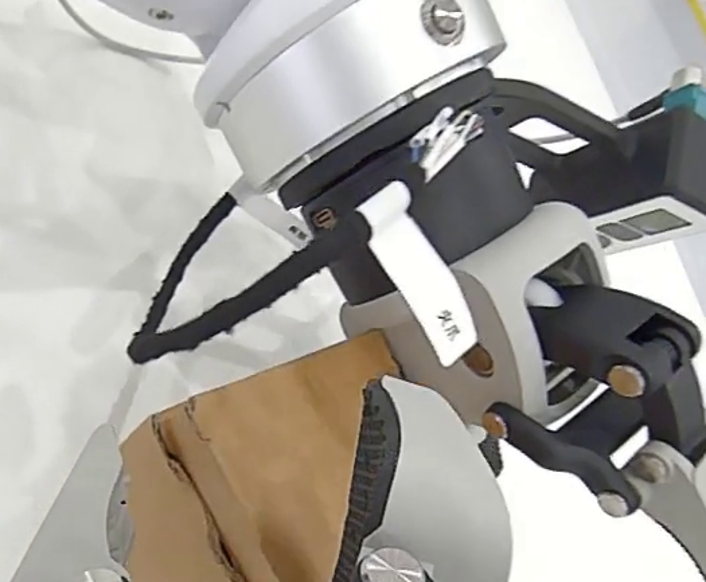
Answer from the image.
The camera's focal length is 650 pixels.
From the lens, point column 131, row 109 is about 0.279 metres away.
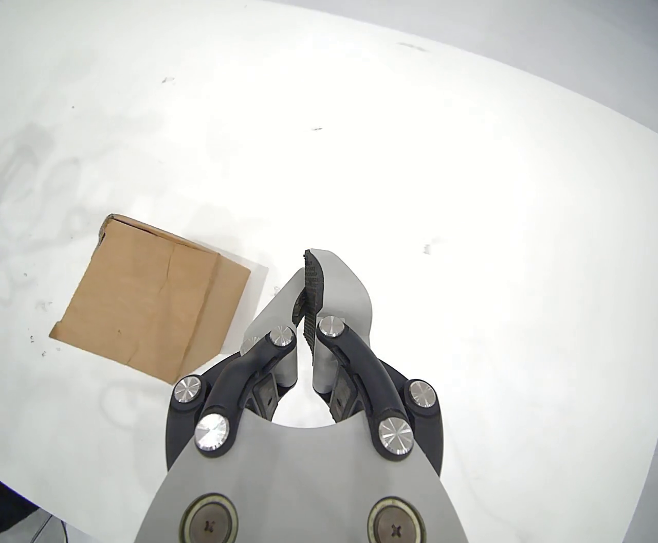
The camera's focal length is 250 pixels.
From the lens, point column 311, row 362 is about 0.212 metres away.
